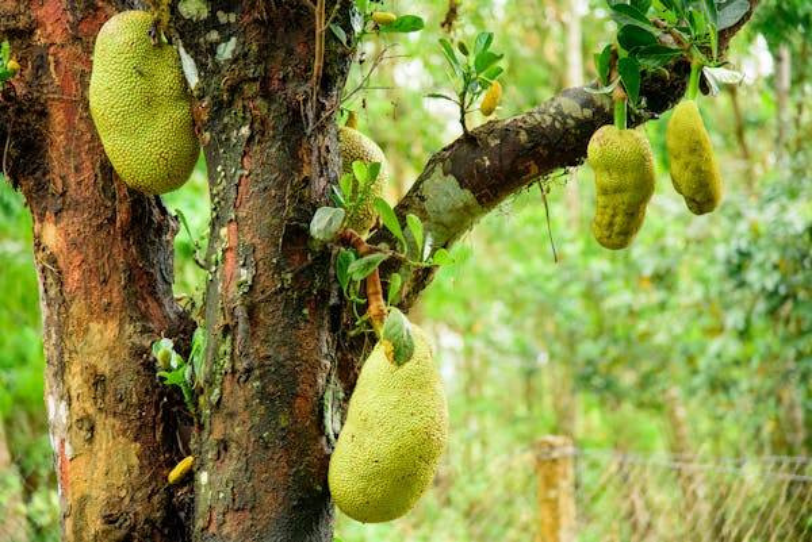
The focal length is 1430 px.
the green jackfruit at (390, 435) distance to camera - 2.5 m
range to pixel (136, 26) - 2.7 m
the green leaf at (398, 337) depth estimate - 2.5 m
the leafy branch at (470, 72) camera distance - 2.8 m
